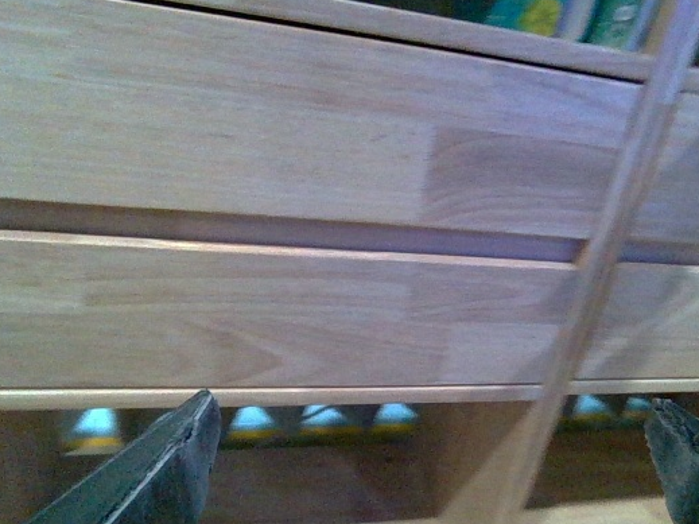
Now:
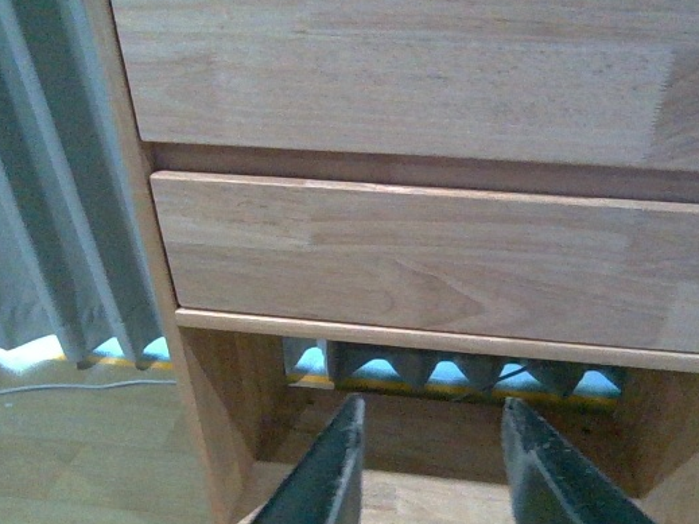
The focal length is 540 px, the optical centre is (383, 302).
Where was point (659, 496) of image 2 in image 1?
[452, 511]
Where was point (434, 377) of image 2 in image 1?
[238, 424]
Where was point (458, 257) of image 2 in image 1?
[252, 312]
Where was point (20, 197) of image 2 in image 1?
out of view
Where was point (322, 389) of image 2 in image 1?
[107, 455]
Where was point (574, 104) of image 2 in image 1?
[354, 168]
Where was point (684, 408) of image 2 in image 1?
[467, 430]
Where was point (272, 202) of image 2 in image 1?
[33, 260]
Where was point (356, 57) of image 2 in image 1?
[130, 109]
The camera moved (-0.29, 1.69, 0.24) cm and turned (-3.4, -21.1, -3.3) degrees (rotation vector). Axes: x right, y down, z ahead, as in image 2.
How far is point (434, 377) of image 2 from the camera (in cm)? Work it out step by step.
In image 1: (238, 424)
Lens distortion: small
Without the rotation = (238, 424) rotated by (3.4, 21.1, 3.3) degrees = (435, 385)
Shift in y = 385 - 377 = 8 px, too small to triangulate
Depth: about 98.1 cm
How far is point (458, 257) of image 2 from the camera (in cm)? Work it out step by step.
In image 1: (252, 312)
Lens distortion: small
Without the rotation = (252, 312) rotated by (3.4, 21.1, 3.3) degrees = (454, 278)
Shift in y = 278 - 257 = 21 px
Pixels from centre = 278 - 302 = -24 px
Depth = (focal length * move down - pixels from centre * move ahead) / shift = (540 * 1.69 - (-24) * 0.24) / 21 = (912.6 - (-5.76)) / 21 = 918.36 / 21 = 43.7 cm
